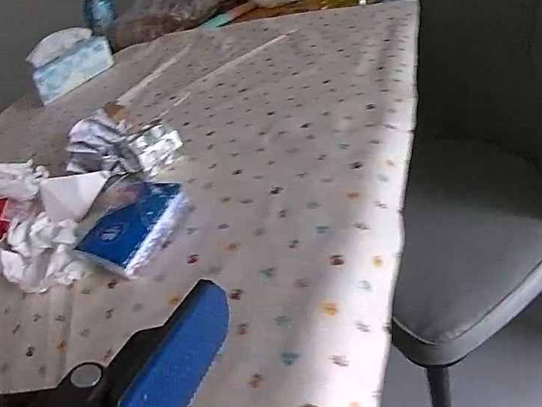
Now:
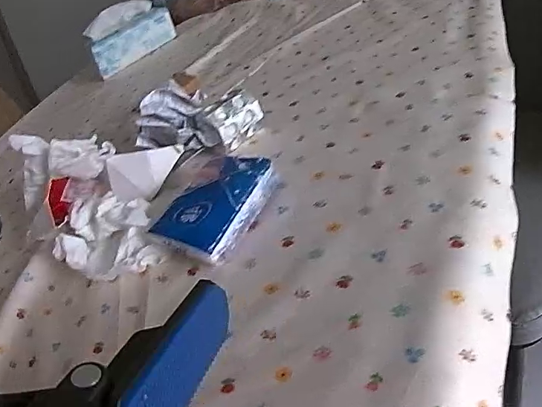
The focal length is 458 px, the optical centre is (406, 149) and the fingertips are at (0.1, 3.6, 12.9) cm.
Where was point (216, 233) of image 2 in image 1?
[130, 250]
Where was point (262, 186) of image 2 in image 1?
[172, 208]
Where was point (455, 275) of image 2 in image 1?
[333, 289]
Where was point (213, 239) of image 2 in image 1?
[127, 255]
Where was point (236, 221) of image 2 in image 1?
[147, 240]
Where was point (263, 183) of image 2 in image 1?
[174, 206]
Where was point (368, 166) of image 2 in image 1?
[268, 191]
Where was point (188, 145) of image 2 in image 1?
[113, 171]
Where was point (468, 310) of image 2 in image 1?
[342, 321]
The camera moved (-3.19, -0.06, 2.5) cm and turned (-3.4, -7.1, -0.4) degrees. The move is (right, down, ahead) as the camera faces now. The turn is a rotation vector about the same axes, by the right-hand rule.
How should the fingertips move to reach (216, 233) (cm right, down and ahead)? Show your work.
Match in image 1: (130, 250)
Lens distortion: too large to triangulate
Estimated depth ≈ 22.4 cm
Right of the camera ≈ -10.0 cm
Down from the camera ≈ 4.5 cm
Offset = (right, down, depth) - fingertips = (-10.0, 4.5, 22.4) - (0.1, 3.6, 12.9) = (-10.1, 0.9, 9.5) cm
Between the fingers? no
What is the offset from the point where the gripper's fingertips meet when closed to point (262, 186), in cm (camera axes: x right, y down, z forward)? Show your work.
Match in image 1: (172, 208)
Lens distortion: too large to triangulate
Estimated depth ≈ 25.5 cm
Right of the camera ≈ -8.4 cm
Down from the camera ≈ 2.1 cm
Offset = (right, down, depth) - fingertips = (-8.4, 2.1, 25.5) - (0.1, 3.6, 12.9) = (-8.5, -1.5, 12.6) cm
Between the fingers? no
